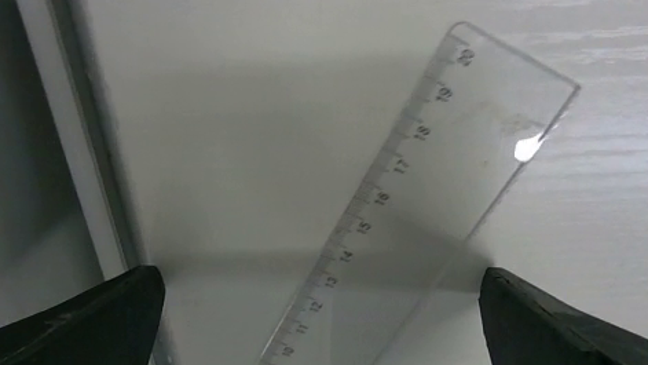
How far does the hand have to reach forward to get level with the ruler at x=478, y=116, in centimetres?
1.8 cm
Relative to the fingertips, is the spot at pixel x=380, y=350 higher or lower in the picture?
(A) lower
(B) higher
A
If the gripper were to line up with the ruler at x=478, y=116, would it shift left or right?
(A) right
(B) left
A
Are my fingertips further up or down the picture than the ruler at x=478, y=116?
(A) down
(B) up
A
